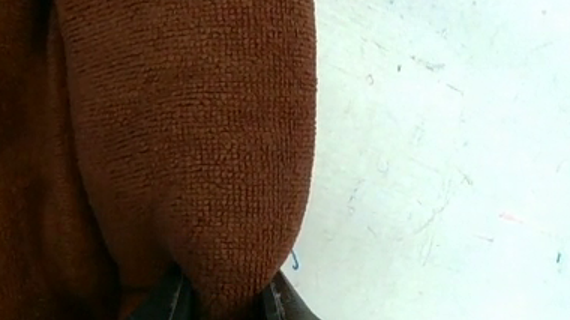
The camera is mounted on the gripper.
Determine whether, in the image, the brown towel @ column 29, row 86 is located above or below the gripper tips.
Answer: In the image, the brown towel @ column 29, row 86 is above the gripper tips.
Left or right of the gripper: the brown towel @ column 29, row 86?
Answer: The answer is left.
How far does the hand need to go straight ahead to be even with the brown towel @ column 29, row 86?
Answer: 4.2 centimeters in the pointing direction.
